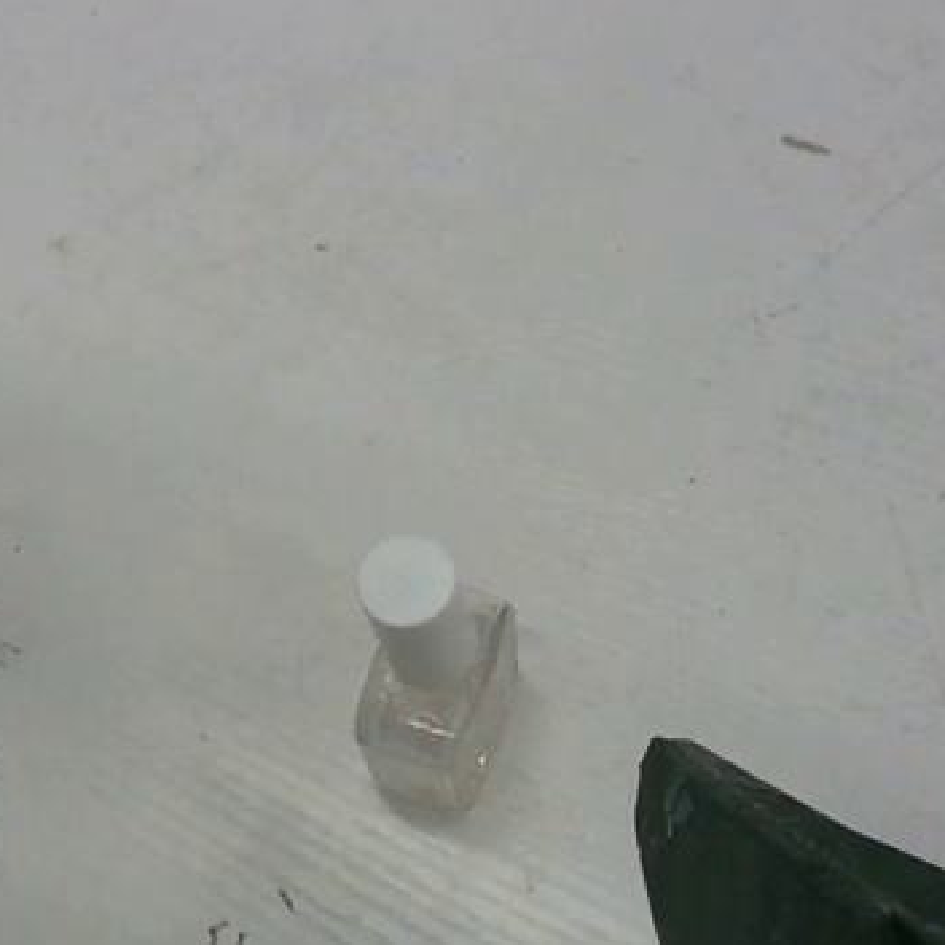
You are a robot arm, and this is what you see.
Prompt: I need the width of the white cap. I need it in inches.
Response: 0.5 inches

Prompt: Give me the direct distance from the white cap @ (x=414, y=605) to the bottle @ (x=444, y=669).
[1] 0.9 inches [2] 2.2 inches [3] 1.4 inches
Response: 1

